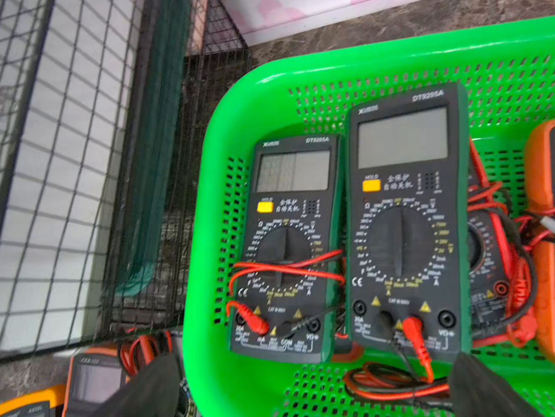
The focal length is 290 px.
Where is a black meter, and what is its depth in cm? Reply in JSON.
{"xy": [408, 130], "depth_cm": 20.5}
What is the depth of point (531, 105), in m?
0.24
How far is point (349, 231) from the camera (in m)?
0.21
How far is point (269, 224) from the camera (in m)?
0.23
